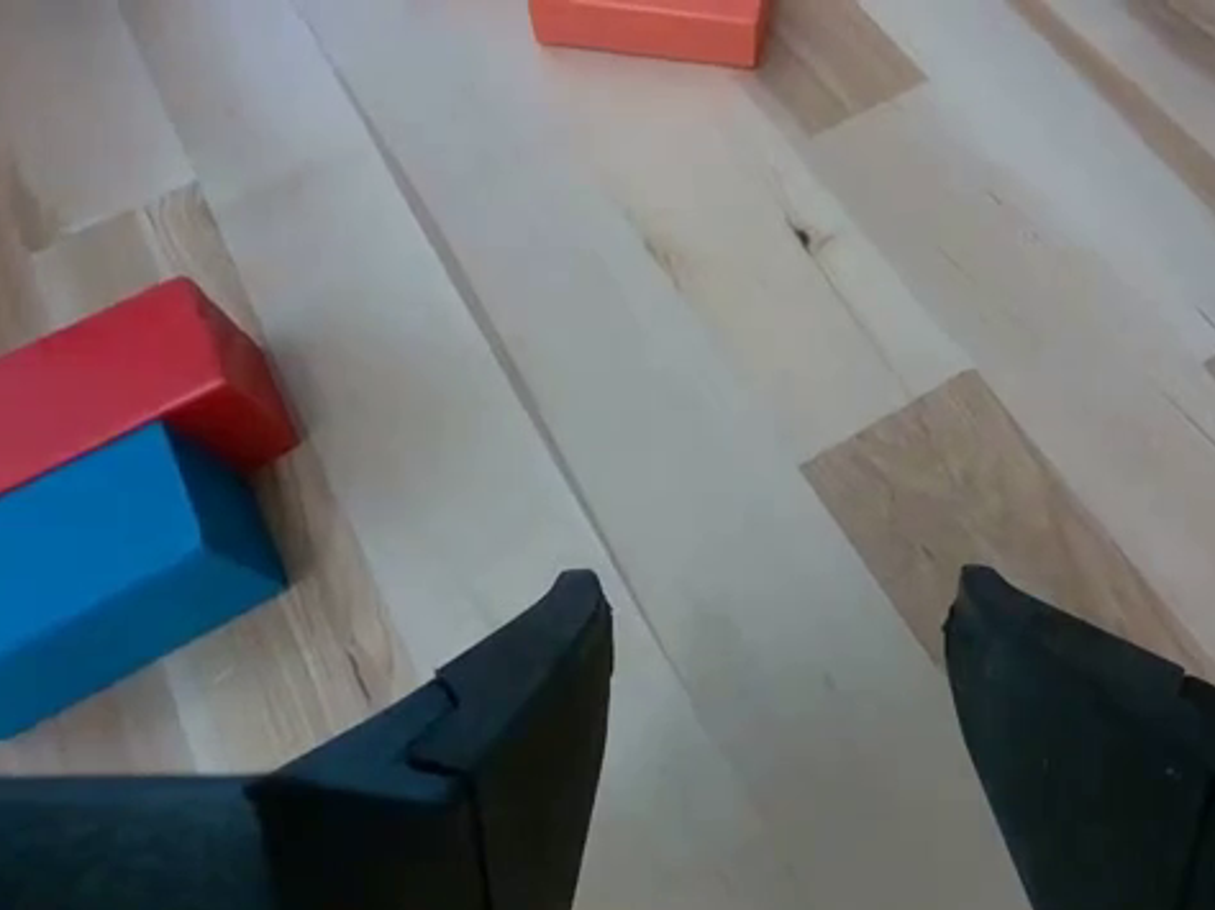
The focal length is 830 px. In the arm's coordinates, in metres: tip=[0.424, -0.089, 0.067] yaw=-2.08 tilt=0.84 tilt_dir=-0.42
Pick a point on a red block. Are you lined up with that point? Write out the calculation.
Red block: pixel (155, 360)
Where the gripper would land, going straight down: (782, 703)
Offset right in the image: about -0.115 m
Offset up in the image: about 0.057 m
Image right, in the arm's axes = (cos(yaw), sin(yaw)) = (cos(-2.08), sin(-2.08)) = (-0.487, -0.873)
Image up, in the arm's axes = (-sin(yaw), cos(yaw)) = (0.873, -0.487)
Move = offset right * image right + offset up * image up = -0.115 * (-0.487, -0.873) + 0.057 * (0.873, -0.487) = (0.106, 0.073) m
Target = tip + move = (0.424, -0.089) + (0.106, 0.073) = (0.530, -0.016) m
Length of the move = sqrt(0.106^2 + 0.073^2) = 0.129 m
Lined up (within 0.02 m)? 0.129 >= 0.02, so no
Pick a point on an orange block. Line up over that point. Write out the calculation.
Orange block: pixel (711, 37)
Where the gripper would land, going straight down: (782, 703)
Offset right in the image: about -0.010 m
Offset up in the image: about 0.162 m
Image right, in the arm's axes = (cos(yaw), sin(yaw)) = (cos(-2.08), sin(-2.08)) = (-0.487, -0.873)
Image up, in the arm's axes = (-sin(yaw), cos(yaw)) = (0.873, -0.487)
Move = offset right * image right + offset up * image up = -0.010 * (-0.487, -0.873) + 0.162 * (0.873, -0.487) = (0.146, -0.070) m
Target = tip + move = (0.424, -0.089) + (0.146, -0.070) = (0.570, -0.159) m
Length of the move = sqrt(0.146^2 + (-0.070)^2) = 0.162 m
Already lined up (within 0.02 m)? 0.162 >= 0.02, so no
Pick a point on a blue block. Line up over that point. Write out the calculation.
Blue block: pixel (114, 560)
Where the gripper would land, going straight down: (782, 703)
Offset right in the image: about -0.112 m
Offset up in the image: about 0.018 m
Image right, in the arm's axes = (cos(yaw), sin(yaw)) = (cos(-2.08), sin(-2.08)) = (-0.487, -0.873)
Image up, in the arm's axes = (-sin(yaw), cos(yaw)) = (0.873, -0.487)
Move = offset right * image right + offset up * image up = -0.112 * (-0.487, -0.873) + 0.018 * (0.873, -0.487) = (0.070, 0.089) m
Target = tip + move = (0.424, -0.089) + (0.070, 0.089) = (0.494, 0.000) m
Length of the move = sqrt(0.070^2 + 0.089^2) = 0.113 m
Already lined up (within 0.02 m)? 0.113 >= 0.02, so no
